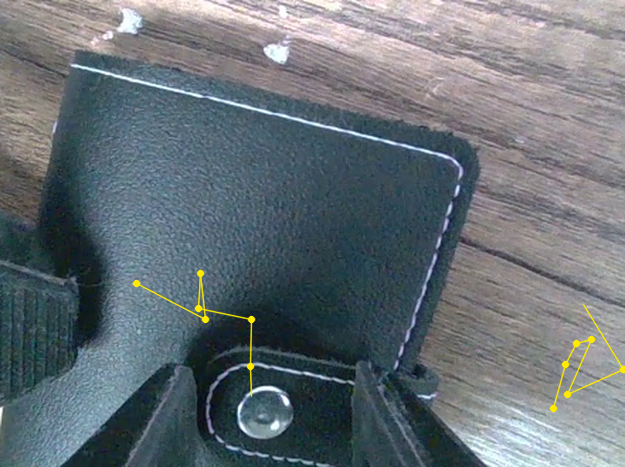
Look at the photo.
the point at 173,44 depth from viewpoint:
4.4 in
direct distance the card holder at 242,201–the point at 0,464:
3.0 in
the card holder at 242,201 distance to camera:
3.6 in
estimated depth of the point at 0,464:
4.3 in
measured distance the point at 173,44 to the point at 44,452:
3.3 in
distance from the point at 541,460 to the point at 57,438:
3.7 in
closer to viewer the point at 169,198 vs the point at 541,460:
the point at 169,198
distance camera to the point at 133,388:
3.9 in
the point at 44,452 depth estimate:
4.1 in
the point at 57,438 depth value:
4.0 in
